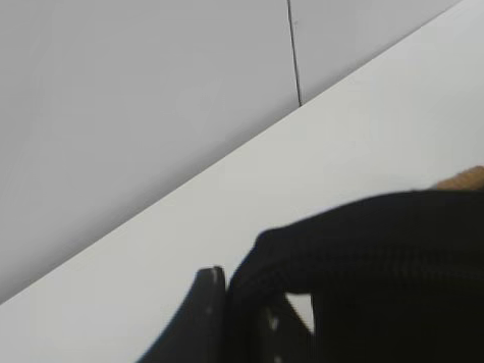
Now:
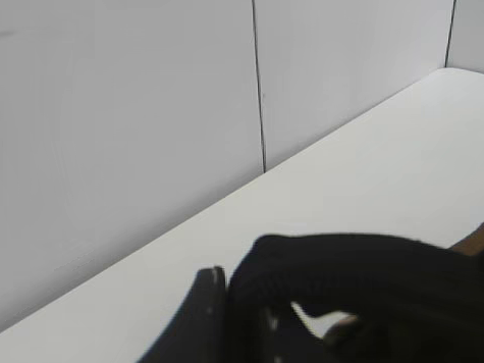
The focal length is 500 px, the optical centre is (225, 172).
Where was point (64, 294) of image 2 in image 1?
[105, 233]
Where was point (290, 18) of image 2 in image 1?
out of view
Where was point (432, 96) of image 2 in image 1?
[479, 14]
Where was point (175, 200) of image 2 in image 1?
[208, 137]
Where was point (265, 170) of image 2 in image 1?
[300, 104]
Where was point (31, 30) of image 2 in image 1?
out of view
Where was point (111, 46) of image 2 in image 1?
out of view
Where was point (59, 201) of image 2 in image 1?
[92, 141]
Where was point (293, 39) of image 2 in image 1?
out of view
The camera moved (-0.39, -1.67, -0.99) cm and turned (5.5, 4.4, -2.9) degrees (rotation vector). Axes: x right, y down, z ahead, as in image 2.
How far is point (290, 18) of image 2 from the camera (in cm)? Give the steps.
In image 1: out of view, so can't triangulate
Depth: about 52.3 cm
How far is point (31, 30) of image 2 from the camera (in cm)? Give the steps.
In image 1: out of view, so can't triangulate
Depth: about 35.5 cm
